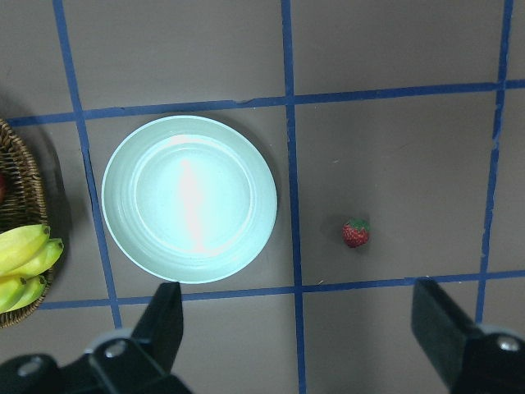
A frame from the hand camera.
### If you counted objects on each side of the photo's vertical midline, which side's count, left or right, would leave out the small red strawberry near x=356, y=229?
Left

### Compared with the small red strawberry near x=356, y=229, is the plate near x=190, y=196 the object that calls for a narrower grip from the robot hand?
No

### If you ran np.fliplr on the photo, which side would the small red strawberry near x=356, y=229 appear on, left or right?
Left

